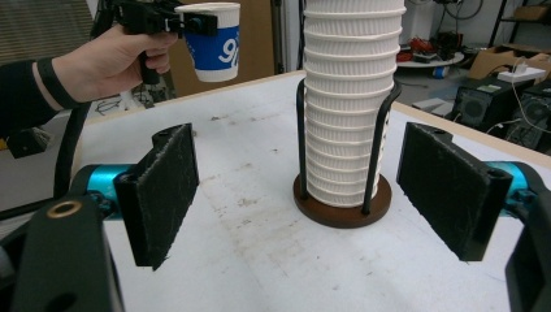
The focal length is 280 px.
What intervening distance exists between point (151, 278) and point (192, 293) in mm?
42

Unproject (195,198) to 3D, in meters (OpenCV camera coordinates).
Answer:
(-0.094, 0.050, 0.331)

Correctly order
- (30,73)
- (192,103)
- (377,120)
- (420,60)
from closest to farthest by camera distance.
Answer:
1. (377,120)
2. (30,73)
3. (192,103)
4. (420,60)

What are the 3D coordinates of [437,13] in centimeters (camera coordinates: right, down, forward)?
(172.6, -151.2, 298.8)

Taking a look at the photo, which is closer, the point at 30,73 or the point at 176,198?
the point at 176,198

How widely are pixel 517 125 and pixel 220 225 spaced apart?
1.678 meters

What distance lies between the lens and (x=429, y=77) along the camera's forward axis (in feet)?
8.853

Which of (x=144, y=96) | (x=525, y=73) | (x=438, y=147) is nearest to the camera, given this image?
(x=438, y=147)

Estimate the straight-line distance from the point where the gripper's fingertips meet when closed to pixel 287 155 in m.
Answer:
0.290

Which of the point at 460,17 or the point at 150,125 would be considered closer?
the point at 150,125

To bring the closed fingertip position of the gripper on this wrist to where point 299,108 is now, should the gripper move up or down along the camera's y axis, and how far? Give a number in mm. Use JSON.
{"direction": "up", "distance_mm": 48}

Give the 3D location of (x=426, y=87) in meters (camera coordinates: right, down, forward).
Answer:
(1.325, -0.592, 2.458)

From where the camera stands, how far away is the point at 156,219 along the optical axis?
79 millimetres

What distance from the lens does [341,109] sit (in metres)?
0.233

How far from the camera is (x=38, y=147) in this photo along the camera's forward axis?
6.574 feet

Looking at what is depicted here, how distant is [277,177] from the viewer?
35.7 cm

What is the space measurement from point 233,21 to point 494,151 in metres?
0.386

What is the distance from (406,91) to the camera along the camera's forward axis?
2419mm

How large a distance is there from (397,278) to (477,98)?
1478 mm

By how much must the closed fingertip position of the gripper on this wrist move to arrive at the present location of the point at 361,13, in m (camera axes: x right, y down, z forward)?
(0.051, -0.104, 0.081)

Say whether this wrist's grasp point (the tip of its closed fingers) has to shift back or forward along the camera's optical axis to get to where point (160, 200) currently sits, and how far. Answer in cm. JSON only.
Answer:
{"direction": "back", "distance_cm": 3.1}

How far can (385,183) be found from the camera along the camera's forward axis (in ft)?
1.031

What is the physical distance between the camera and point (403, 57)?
105.86 inches

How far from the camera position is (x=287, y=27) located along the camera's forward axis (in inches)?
81.06

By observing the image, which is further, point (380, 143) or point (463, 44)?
point (463, 44)

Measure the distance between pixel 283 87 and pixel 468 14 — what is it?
126.35 inches

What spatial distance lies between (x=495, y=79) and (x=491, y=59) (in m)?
0.949
